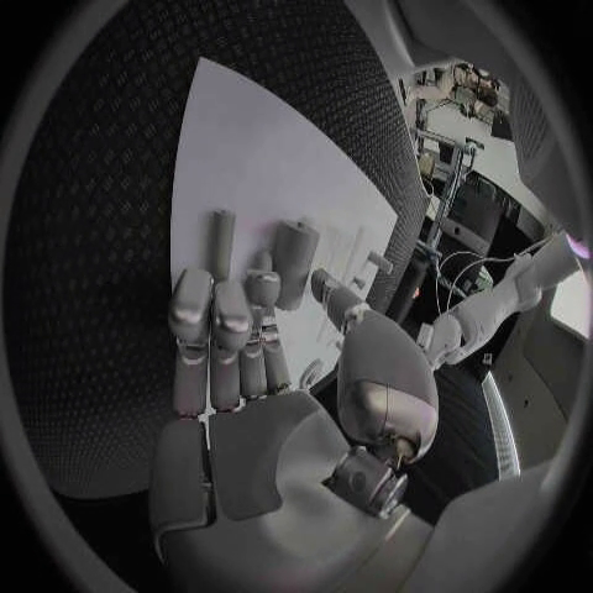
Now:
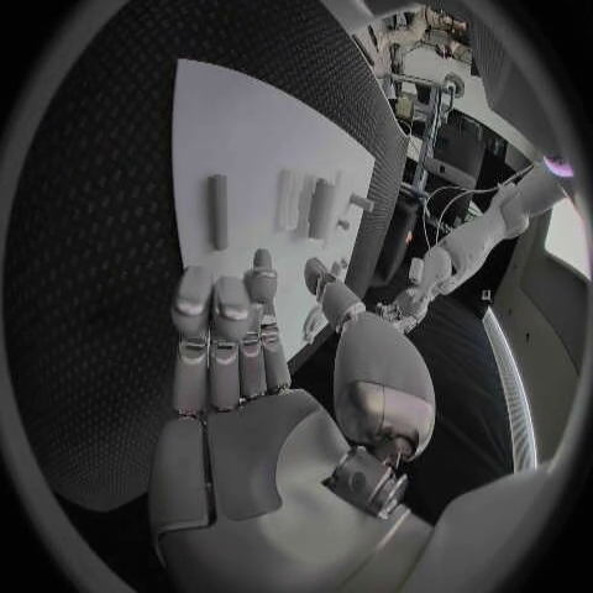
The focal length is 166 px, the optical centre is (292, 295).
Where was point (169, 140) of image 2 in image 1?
[174, 155]
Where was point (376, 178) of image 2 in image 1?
[395, 236]
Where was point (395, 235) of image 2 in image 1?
[405, 293]
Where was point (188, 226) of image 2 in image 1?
[183, 262]
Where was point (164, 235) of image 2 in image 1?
[155, 265]
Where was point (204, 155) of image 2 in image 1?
[212, 182]
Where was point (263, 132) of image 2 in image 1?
[286, 170]
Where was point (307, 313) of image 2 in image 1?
[305, 366]
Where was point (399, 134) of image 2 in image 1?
[422, 192]
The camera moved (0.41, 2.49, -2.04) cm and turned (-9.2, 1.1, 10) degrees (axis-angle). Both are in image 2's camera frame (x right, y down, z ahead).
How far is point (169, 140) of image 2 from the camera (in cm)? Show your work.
Same point in image 1: (174, 155)
Lens distortion: too large to triangulate
Depth ~ 8.0 cm
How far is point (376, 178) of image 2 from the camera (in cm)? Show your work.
Same point in image 1: (395, 236)
Lens distortion: too large to triangulate
Depth ~ 35.0 cm
